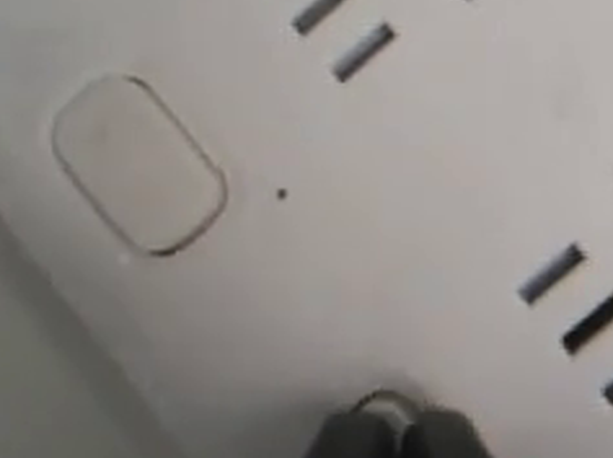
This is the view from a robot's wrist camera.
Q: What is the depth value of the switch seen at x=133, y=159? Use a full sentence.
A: From the lens, the switch seen at x=133, y=159 is about 0.13 meters away.
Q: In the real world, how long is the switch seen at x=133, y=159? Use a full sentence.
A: Physically, the switch seen at x=133, y=159 is about 0.02 meters in length.
